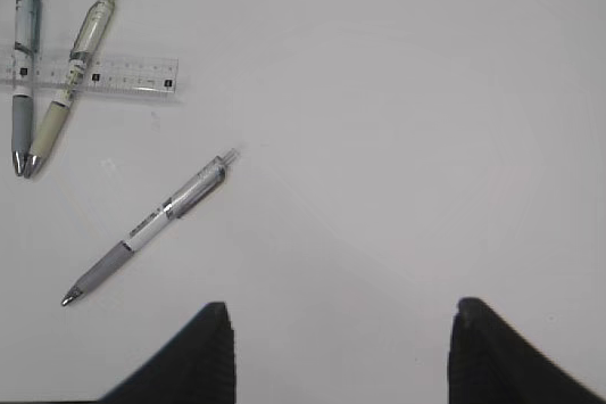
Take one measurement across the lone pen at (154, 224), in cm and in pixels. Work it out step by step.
Real size ~ 15.0 cm
Edges: (63, 305), (237, 153)
Size in the image = sqrt((237 - 63)**2 + (305 - 153)**2) = 231 px
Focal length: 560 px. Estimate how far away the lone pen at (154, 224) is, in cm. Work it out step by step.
Distance from the camera = focal length * real size / size in the image = 560 * 15.0 / 231 = 36.4 cm
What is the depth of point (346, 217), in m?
0.386
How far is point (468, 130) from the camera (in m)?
0.399
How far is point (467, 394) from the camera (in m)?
0.106
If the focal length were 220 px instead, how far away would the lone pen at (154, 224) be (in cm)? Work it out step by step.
Distance from the camera = focal length * real size / size in the image = 220 * 15.0 / 231 = 14.3 cm
